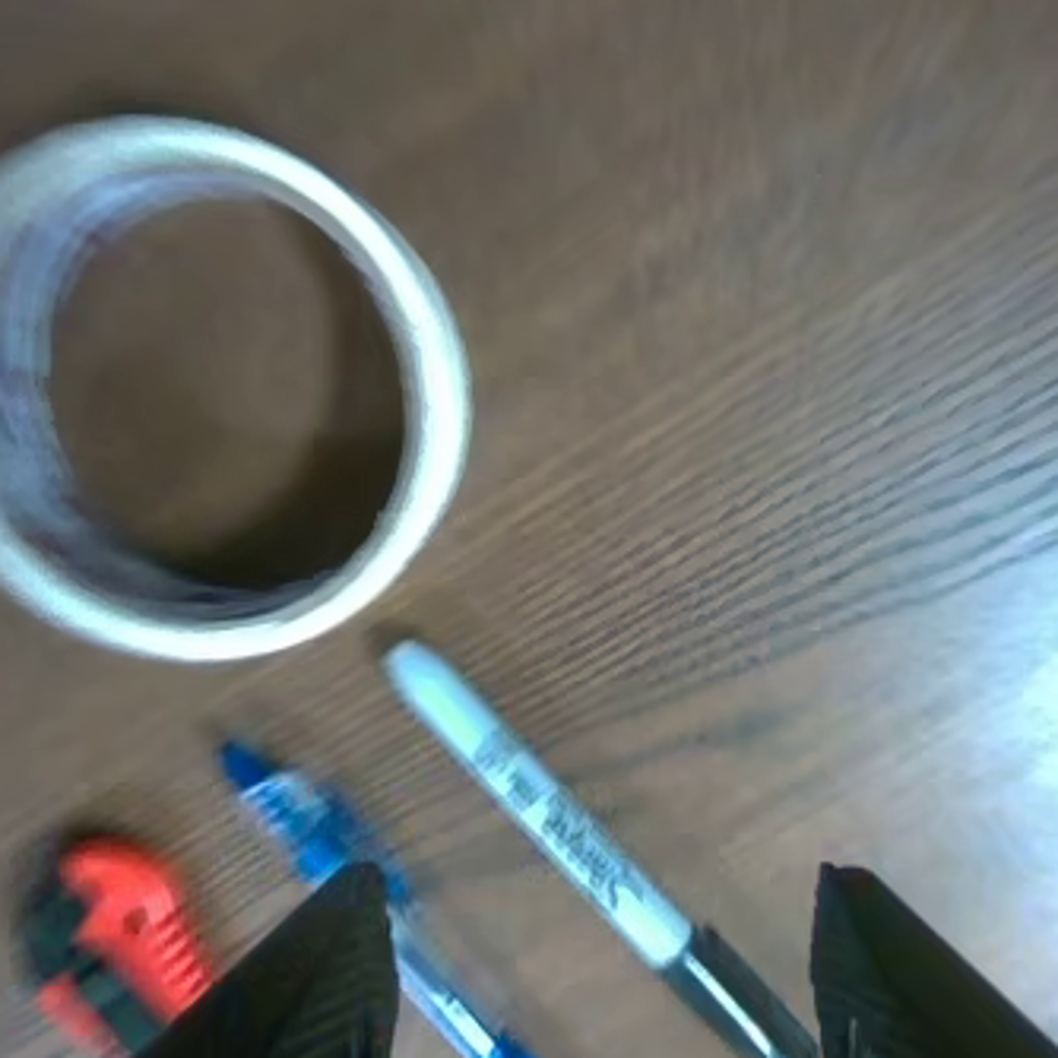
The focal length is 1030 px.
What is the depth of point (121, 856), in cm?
21.1
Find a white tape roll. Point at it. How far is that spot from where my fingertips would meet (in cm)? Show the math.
Where the fingertips would meet: pixel (606, 916), depth ≈ 9.5 cm
White tape roll: pixel (121, 166), depth ≈ 16.9 cm
Ahead = object depth - fingertip depth = 16.9 - 9.5 = 7.4 cm
Right of the fingertips ≈ -8.0 cm
Down from the fingertips ≈ -9.6 cm
Total distance = √(ahead² + right² + down²) = √(7.4² + (-8.0)² + (-9.6)²) = 14.5 cm
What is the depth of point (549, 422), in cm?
20.1
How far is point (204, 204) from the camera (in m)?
0.190
